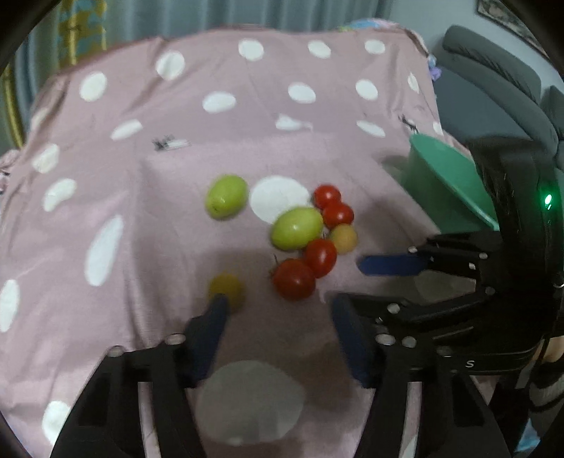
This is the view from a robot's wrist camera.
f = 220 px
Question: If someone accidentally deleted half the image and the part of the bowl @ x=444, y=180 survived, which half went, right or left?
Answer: Left

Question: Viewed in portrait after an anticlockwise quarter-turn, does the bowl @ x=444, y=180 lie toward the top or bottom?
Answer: Top

